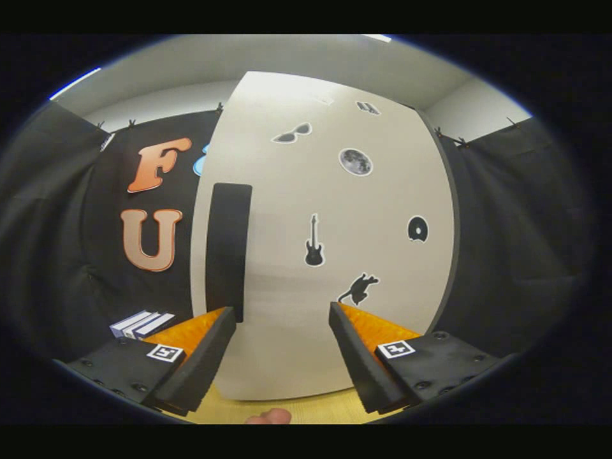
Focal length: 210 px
Guess how far point (x=166, y=224) is from the lens.
73.6cm.
Guess how far point (x=127, y=239) is from the lens.
68.4cm.
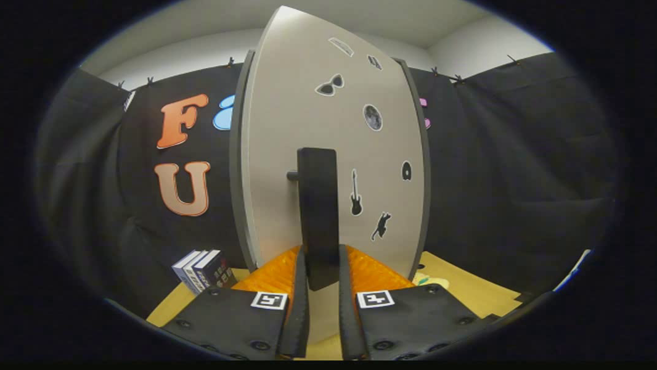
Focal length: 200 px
Guess how far the yellow table near (x=467, y=292) is from the lens.
44.9cm.
Guess how far point (x=175, y=160) is from the lens.
76.6cm.
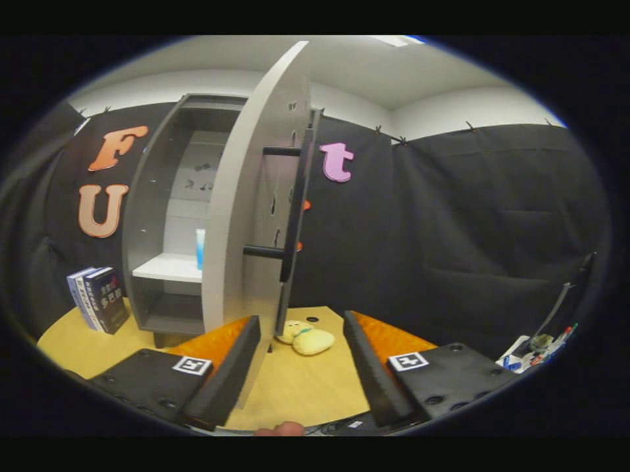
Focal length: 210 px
Guess how far point (x=289, y=329) is from the lens.
63.6cm.
Guess how far point (x=134, y=154) is from the lens.
70.4cm.
